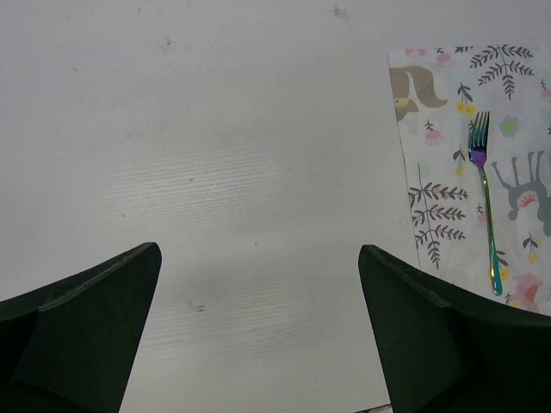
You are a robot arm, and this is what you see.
1. Point 21,124 — depth (cm)? Leave out the unit.
32.1
2. Need the farther of the fork located at 484,194 and point 70,151 from the camera.
fork located at 484,194
3. Estimate the real-world distance between the fork located at 484,194 and point 226,322. Use cm. Leave out the unit.
32.4
4. What distance separates point 349,293 from the camera (cm)? Leave out the unit.
35.9
5. Depth-wise, point 110,223 or point 478,220: which comes first?
point 110,223
6. Along the viewing direction, how far away is point 226,322 (cm)? Leave out the unit.
33.9
